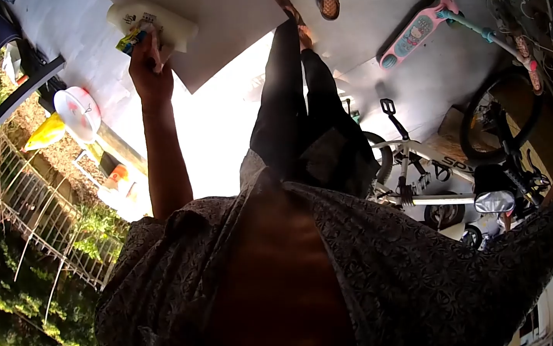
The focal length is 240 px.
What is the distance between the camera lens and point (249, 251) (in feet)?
0.738

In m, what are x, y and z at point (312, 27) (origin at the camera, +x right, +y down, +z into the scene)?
(0.183, -0.725, 1.019)

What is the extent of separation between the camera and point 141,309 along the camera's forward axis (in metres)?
0.178

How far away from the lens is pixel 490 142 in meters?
0.921

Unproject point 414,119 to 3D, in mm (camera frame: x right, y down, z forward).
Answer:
(854, -311, 1257)

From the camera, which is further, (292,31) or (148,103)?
(292,31)

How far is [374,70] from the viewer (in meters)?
1.148

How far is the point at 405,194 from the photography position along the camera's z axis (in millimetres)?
893

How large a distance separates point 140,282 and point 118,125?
235.6 cm

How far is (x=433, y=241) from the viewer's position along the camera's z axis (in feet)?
0.677

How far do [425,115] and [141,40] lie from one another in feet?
4.909

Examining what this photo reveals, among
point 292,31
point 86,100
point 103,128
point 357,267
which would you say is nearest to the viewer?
point 357,267

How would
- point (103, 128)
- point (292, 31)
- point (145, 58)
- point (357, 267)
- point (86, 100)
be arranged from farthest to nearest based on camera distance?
point (103, 128)
point (86, 100)
point (292, 31)
point (145, 58)
point (357, 267)

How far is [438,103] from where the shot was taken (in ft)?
3.876

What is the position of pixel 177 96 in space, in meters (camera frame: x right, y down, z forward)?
(-0.718, -0.537, 1.545)

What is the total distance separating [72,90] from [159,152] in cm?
220.7

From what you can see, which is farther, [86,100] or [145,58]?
[86,100]

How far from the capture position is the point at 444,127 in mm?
1303

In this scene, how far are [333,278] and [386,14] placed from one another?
3.966 feet

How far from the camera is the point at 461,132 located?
116.8 centimetres

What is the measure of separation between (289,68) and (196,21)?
518 mm

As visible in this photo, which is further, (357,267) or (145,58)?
(145,58)

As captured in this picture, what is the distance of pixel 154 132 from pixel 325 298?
0.376m
